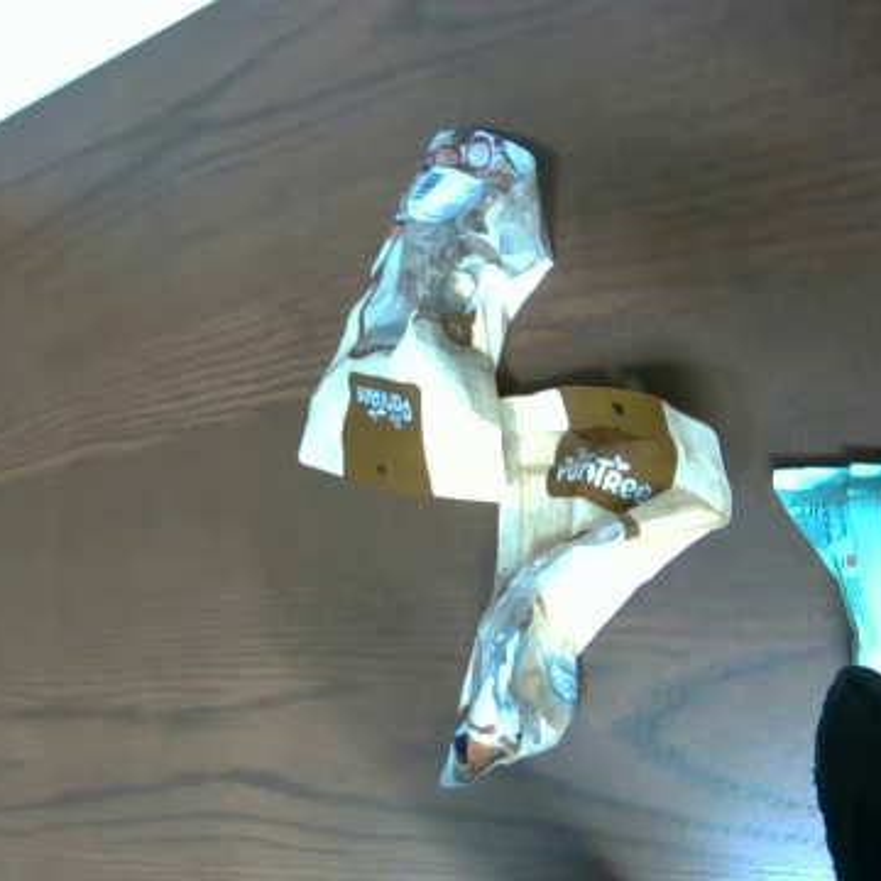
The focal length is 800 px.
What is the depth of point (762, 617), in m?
0.38
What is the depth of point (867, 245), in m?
0.39
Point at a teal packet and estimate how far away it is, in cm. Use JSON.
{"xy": [879, 515], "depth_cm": 33.1}
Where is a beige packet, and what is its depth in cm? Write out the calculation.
Position in the image: (405, 414)
Edge pixels: (396, 487), (476, 131)
Span in the image = √((476 − 396)² + (487 − 131)²) = 365 px
Actual span ≈ 21.9 cm
Depth = focal length × actual span / span in the image = 800 × 21.9 / 365 = 48.0 cm
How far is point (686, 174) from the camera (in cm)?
43.3
